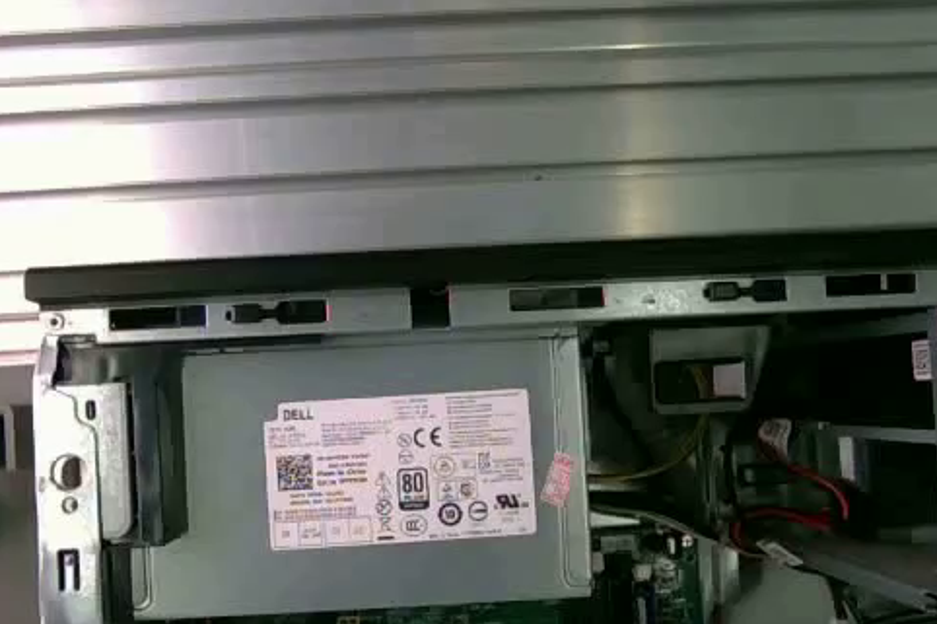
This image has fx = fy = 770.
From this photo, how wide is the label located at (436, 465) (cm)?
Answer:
4.2 centimetres
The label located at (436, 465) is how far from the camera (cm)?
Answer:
22.3 centimetres
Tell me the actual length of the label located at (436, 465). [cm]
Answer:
7.6 centimetres
